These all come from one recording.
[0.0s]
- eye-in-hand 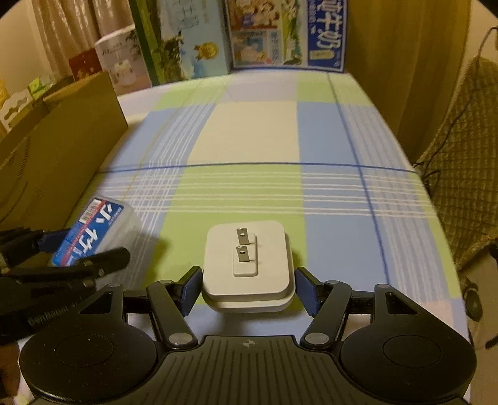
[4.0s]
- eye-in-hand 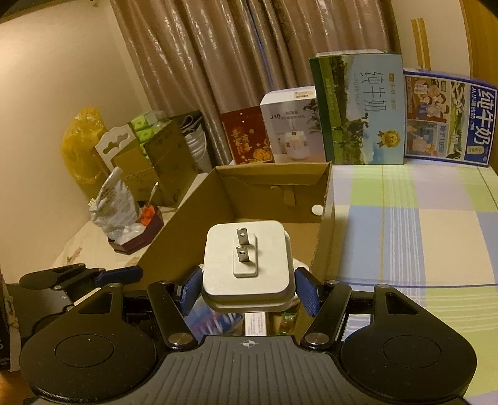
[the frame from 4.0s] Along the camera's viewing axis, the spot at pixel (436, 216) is 0.340 meters out.
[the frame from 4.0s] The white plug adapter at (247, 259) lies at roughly 0.127 meters from the camera.
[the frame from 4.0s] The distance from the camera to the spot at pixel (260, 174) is 0.395 meters.
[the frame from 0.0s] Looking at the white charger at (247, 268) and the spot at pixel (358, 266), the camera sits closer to the white charger at (247, 268).
